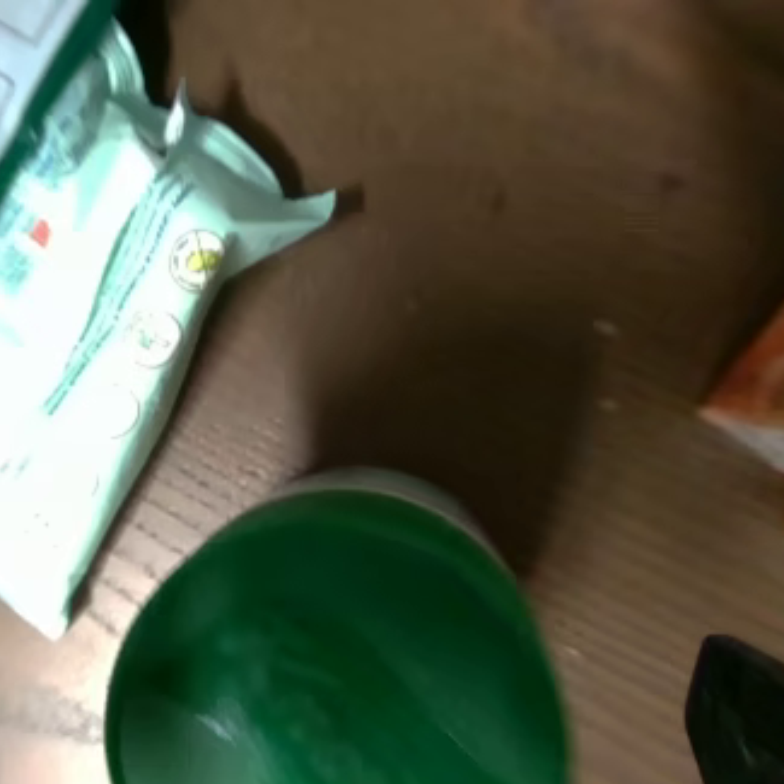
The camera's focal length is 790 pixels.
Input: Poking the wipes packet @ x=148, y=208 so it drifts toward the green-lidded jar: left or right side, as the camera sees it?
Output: left
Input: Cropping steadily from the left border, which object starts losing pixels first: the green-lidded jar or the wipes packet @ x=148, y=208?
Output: the wipes packet
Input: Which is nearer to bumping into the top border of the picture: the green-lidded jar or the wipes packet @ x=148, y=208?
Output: the wipes packet
